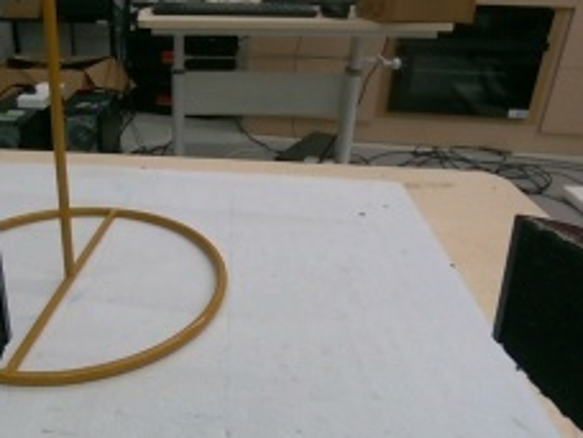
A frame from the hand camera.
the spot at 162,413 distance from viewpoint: 20.0 centimeters
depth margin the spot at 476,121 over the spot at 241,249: 235.9 centimeters
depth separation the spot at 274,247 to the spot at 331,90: 163.8 centimeters
